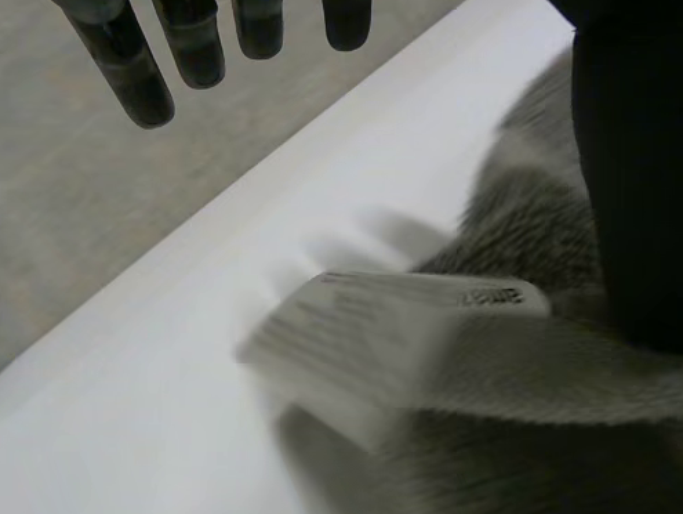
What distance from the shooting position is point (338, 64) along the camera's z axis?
551 mm

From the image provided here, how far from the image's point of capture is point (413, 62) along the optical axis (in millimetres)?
518

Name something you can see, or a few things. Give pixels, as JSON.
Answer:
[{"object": "white label", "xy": [396, 315]}, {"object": "towel", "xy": [576, 379]}]

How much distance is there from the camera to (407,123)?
42.5cm

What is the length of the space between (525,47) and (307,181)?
0.663ft

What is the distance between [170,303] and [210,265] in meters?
0.041

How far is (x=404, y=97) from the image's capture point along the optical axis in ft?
1.527

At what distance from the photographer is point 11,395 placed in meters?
0.453

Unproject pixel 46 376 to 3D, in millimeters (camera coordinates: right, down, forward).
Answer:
(-236, 96, 444)

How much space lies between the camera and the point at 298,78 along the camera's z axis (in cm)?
54.2

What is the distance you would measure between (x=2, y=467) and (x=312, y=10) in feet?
1.498

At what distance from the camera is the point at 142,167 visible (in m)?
0.516

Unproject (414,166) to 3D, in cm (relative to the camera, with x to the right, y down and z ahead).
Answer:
(5.0, -6.2, 36.9)

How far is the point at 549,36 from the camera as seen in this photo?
405 millimetres

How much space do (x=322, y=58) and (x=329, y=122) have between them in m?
0.073
